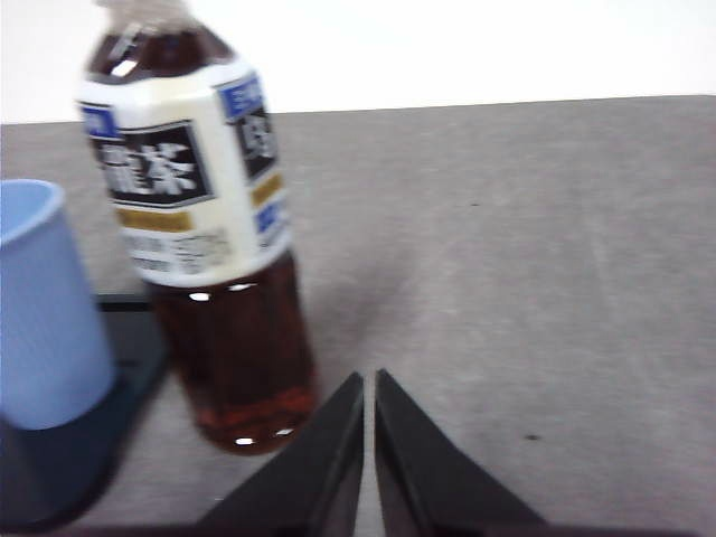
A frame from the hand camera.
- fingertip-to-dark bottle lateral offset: 6.0 cm left
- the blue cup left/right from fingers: 14.4 cm left
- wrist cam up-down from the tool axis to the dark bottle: 2.3 cm up
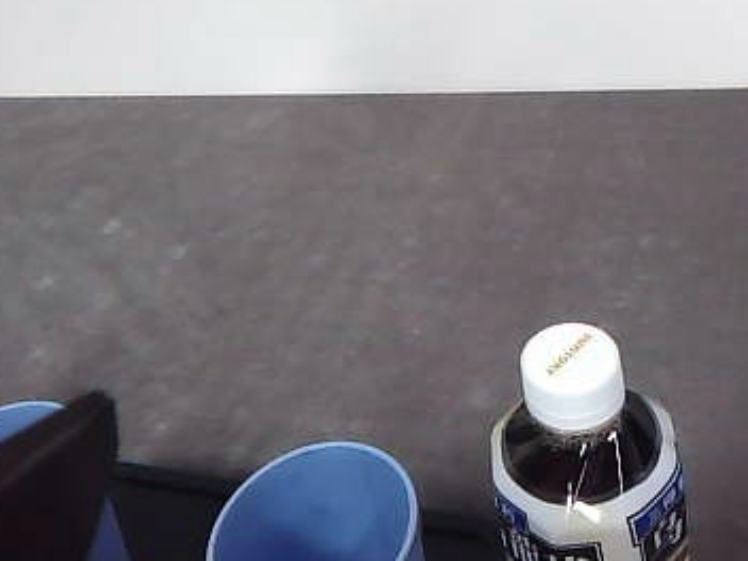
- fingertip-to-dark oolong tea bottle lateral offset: 4.4 cm right
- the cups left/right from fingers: 5.1 cm left
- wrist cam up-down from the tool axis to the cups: 23.3 cm down
